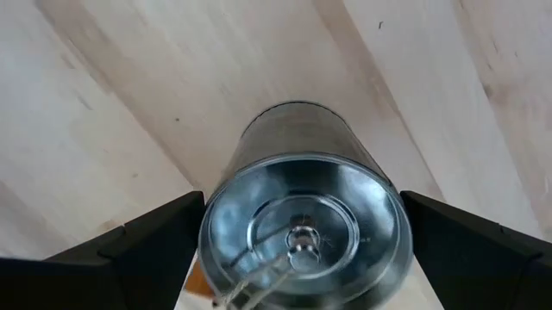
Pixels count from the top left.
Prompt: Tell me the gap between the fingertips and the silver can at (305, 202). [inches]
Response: Roughly 0.8 in

